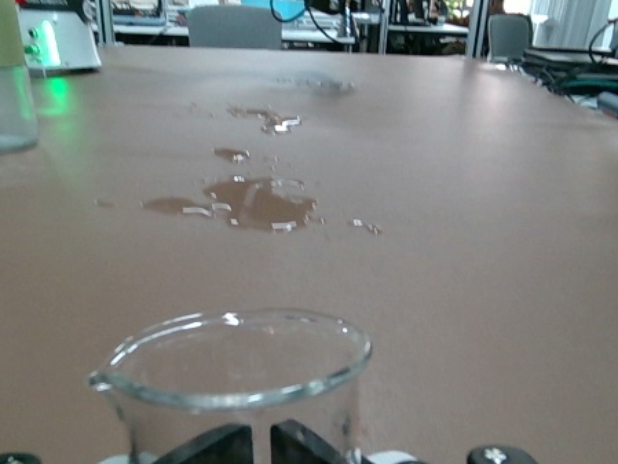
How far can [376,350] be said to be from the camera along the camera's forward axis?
267 mm

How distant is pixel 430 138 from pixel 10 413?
0.576 meters

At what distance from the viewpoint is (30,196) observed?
1.445 feet

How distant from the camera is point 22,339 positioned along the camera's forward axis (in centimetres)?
26.2

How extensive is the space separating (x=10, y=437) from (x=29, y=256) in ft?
0.532

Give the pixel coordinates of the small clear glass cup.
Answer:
(233,410)

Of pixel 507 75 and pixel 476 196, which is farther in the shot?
pixel 507 75

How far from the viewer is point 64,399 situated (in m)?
0.226

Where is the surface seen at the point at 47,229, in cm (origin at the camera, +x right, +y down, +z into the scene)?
(-19.0, -0.2, 38.2)

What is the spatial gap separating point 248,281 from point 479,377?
14.4 cm

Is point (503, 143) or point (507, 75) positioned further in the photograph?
point (507, 75)

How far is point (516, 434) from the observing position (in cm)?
22.0

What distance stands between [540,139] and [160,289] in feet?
1.864

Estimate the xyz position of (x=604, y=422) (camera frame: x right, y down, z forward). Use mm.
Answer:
(126, 81, 228)

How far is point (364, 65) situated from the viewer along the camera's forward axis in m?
1.378

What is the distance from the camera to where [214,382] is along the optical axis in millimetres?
139

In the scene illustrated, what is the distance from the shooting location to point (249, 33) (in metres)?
2.515

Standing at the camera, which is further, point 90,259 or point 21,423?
point 90,259
